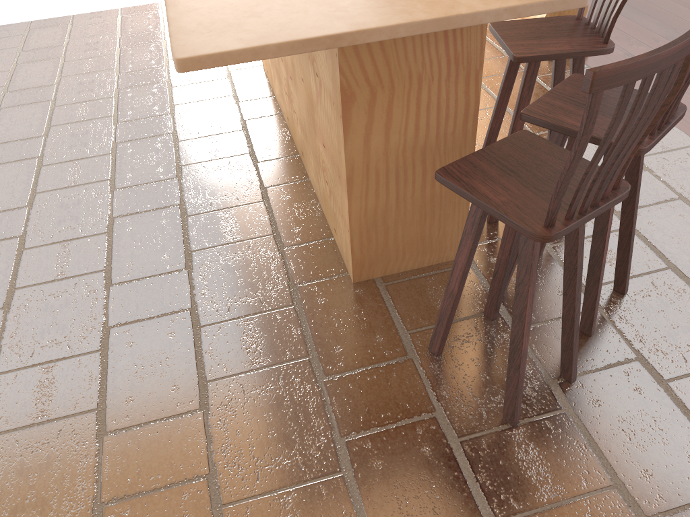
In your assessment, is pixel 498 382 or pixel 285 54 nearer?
pixel 285 54

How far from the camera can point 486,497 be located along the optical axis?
191 cm

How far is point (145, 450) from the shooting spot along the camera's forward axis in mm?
2103

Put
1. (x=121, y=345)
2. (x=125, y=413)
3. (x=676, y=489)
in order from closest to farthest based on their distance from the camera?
(x=676, y=489) → (x=125, y=413) → (x=121, y=345)

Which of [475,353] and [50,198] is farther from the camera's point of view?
[50,198]

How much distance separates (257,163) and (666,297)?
2224 millimetres

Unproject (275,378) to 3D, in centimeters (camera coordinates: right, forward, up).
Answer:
(-27, 231, -46)

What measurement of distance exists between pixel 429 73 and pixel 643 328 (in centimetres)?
132

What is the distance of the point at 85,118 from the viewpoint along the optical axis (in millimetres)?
4046

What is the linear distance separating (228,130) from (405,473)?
8.42 ft

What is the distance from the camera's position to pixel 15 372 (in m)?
2.40

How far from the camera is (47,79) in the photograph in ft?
15.0

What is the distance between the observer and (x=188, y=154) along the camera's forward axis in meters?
3.61

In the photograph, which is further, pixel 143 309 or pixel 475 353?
pixel 143 309

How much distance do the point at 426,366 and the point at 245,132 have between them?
6.96 feet

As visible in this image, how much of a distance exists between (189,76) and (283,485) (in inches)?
134

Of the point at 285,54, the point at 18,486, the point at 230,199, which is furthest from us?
the point at 230,199

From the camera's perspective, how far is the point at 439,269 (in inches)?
107

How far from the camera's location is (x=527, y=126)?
3636 millimetres

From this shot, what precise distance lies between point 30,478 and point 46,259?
1.22 m

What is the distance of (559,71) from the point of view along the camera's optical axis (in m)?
2.73

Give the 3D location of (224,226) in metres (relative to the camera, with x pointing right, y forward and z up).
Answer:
(-0.62, 3.05, 0.16)

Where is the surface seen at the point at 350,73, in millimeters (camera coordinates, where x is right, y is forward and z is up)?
(17, 2045, 635)
